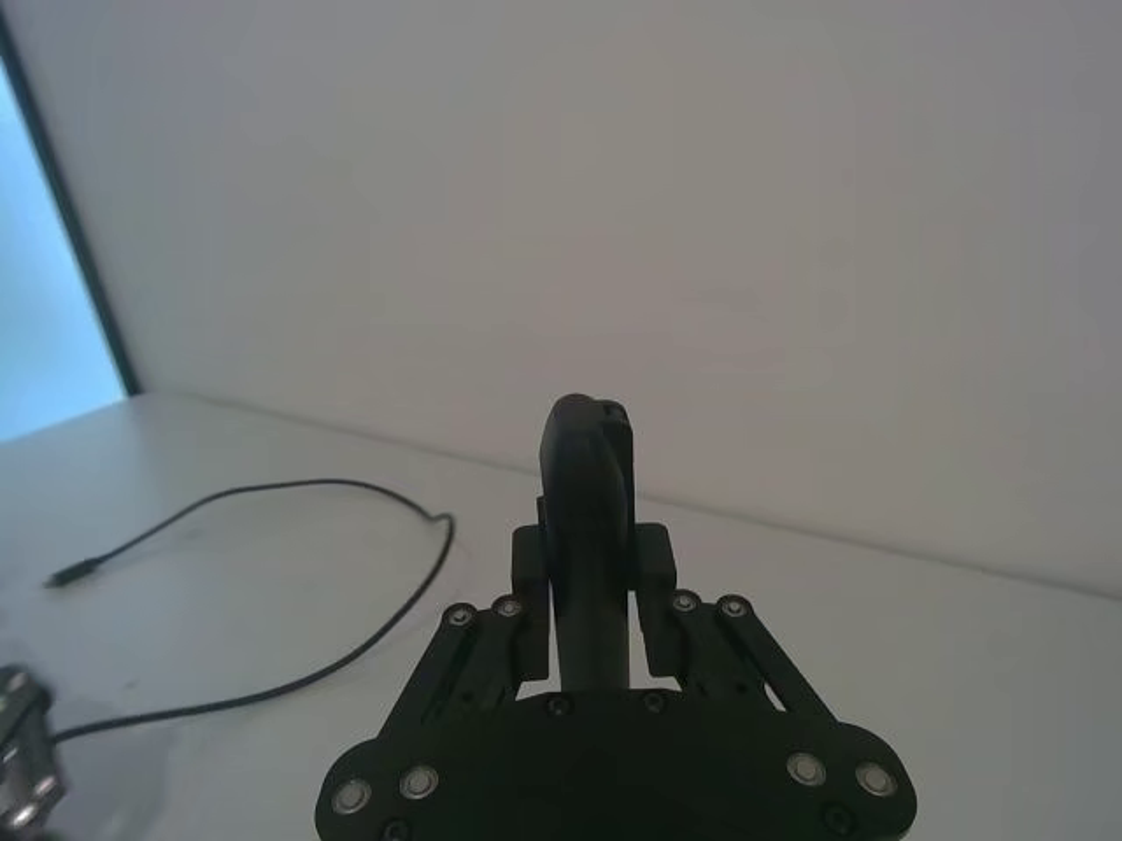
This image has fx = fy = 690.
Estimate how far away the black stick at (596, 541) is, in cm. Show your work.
Physical span ≈ 2.1 cm
Edges: (546, 543), (635, 540)
Apparent span = √((635 − 546)² + (543 − 540)²) = 89 px
Depth = focal length × physical span / apparent span = 690 × 2.1 / 89 = 16.3 cm
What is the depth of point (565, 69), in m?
0.49
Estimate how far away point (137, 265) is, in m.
0.88
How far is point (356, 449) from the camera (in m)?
0.70
